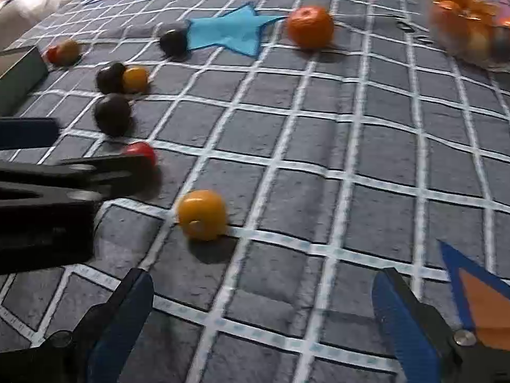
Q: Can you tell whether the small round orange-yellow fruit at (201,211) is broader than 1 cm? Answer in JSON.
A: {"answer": true}
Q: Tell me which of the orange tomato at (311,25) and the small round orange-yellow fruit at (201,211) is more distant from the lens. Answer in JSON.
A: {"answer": "orange tomato"}
